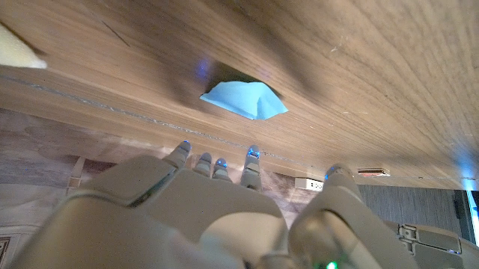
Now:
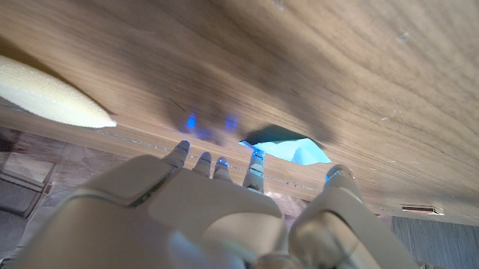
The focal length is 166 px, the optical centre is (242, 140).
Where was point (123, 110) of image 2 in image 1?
[52, 47]
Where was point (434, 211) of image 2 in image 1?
[382, 172]
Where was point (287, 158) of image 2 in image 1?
[251, 116]
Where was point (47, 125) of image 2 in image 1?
out of view
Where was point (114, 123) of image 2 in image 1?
[42, 64]
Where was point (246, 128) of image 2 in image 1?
[202, 71]
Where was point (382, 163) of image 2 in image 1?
[337, 115]
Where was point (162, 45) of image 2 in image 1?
out of view
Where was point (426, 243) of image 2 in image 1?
[378, 208]
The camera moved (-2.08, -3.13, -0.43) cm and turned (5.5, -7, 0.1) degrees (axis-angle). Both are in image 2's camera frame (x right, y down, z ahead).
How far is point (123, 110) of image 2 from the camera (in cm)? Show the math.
Same point in image 1: (52, 47)
Lens distortion: small, but non-square pixels can throw off triangulation
Estimated depth ≈ 17.5 cm
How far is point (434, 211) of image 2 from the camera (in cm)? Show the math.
Same point in image 1: (382, 172)
Lens distortion: small, but non-square pixels can throw off triangulation
Estimated depth ≈ 34.7 cm
